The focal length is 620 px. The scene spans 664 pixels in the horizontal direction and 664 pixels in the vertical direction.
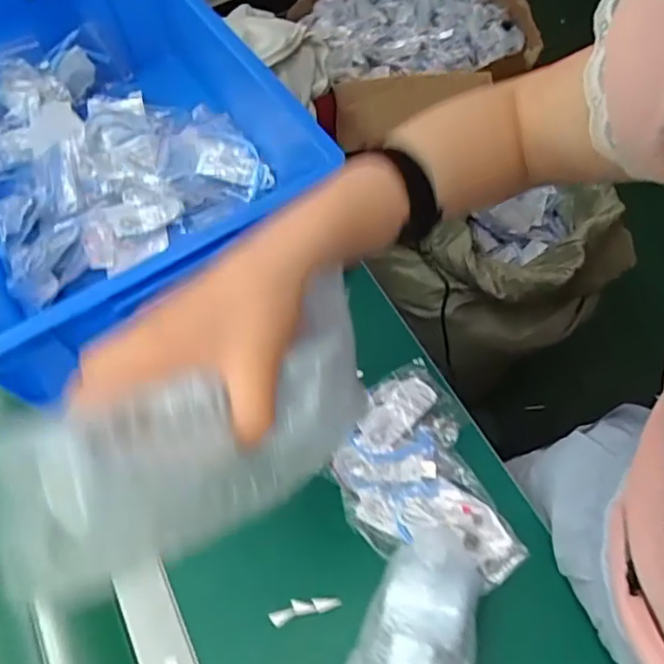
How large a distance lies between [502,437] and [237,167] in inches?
35.32

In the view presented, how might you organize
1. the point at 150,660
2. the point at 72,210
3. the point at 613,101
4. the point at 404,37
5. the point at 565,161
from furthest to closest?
1. the point at 404,37
2. the point at 72,210
3. the point at 150,660
4. the point at 565,161
5. the point at 613,101

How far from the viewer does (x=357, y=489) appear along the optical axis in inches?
21.32

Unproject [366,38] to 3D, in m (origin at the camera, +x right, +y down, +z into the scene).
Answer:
(0.079, -0.666, 1.355)

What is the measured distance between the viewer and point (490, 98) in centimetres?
37.1

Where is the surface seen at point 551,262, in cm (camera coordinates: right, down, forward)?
(33.9, -11.0, 92.2)

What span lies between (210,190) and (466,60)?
87.3cm

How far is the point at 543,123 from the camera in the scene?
364 mm

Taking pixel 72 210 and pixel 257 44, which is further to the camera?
pixel 257 44

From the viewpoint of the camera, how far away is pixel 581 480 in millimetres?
463

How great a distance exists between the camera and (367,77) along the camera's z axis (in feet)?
4.241

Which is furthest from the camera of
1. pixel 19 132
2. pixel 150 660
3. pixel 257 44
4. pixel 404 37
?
pixel 404 37

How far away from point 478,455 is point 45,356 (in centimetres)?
37.4

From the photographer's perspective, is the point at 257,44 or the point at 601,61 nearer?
the point at 601,61

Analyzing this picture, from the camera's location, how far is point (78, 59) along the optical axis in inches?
30.40

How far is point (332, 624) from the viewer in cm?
56.2

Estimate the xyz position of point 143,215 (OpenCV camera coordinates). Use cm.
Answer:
(-20.8, -13.2, 69.5)

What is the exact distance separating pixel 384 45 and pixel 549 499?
115.9cm

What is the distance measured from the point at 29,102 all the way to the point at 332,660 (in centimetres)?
71.1

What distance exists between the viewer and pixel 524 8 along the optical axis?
52.27 inches

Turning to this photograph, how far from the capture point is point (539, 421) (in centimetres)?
132.3

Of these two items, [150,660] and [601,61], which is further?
[150,660]

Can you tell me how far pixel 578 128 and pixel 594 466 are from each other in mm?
248
